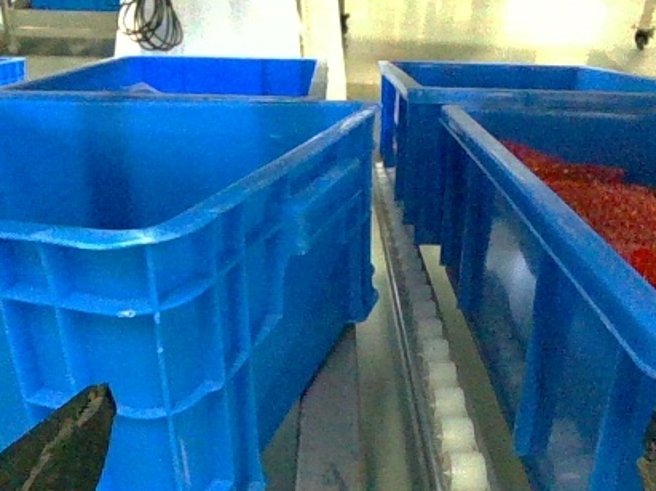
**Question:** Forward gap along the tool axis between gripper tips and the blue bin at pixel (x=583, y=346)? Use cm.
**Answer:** Only counting the approach direction, the blue bin at pixel (x=583, y=346) is forward of the fingertip plane by 15 cm.

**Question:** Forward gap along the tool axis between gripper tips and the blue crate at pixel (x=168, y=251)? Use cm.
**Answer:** Only counting the approach direction, the blue crate at pixel (x=168, y=251) is forward of the fingertip plane by 12 cm.

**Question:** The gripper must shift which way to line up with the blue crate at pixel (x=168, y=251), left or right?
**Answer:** Relative to the gripper, the blue crate at pixel (x=168, y=251) is on the left.

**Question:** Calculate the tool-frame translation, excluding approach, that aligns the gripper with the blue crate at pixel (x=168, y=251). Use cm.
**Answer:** To center the blue crate at pixel (x=168, y=251) on the tool axis, the gripper moves 6 cm left and 4 cm down.

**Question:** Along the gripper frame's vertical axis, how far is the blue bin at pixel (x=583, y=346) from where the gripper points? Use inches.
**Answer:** The gripper's vertical error to the blue bin at pixel (x=583, y=346), expressed in its own frame, is 4 in down.

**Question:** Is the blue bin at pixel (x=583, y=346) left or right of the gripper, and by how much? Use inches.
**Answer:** The arm's lateral step to align the jaws with the blue bin at pixel (x=583, y=346) is 5 in right.

